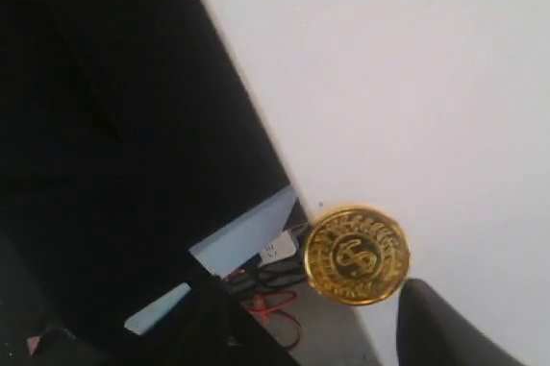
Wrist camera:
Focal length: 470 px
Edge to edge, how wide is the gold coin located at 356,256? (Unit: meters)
Around 0.033 meters, I'd say.

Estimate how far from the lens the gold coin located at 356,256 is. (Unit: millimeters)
149 millimeters, roughly.

